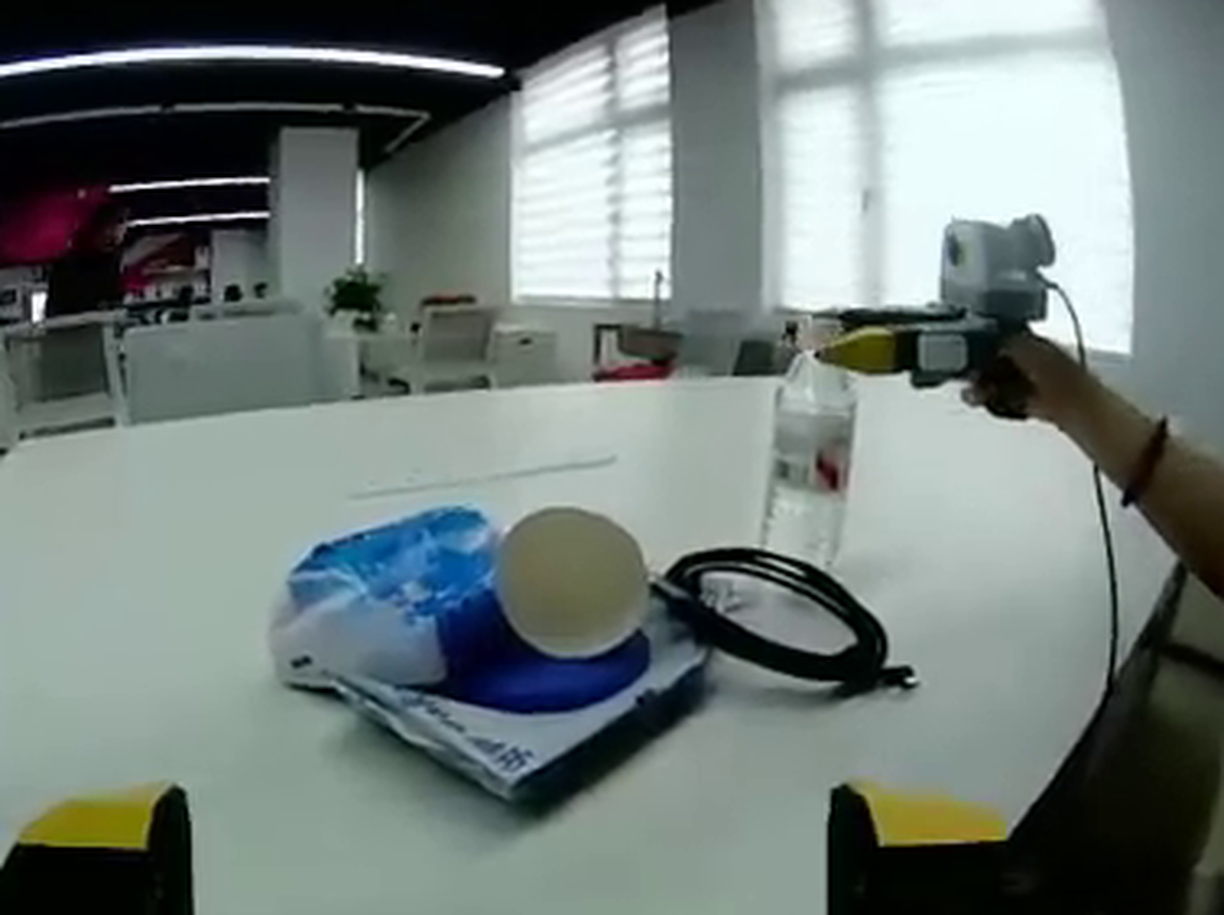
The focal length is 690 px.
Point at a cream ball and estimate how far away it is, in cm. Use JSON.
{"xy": [576, 582], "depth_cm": 31.9}
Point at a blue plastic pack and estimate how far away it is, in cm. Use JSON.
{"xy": [384, 592], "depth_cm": 29.7}
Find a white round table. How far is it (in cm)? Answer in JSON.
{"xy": [150, 627], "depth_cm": 37.0}
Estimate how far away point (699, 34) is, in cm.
294.2
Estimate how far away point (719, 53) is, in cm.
286.9
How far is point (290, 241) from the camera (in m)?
5.42
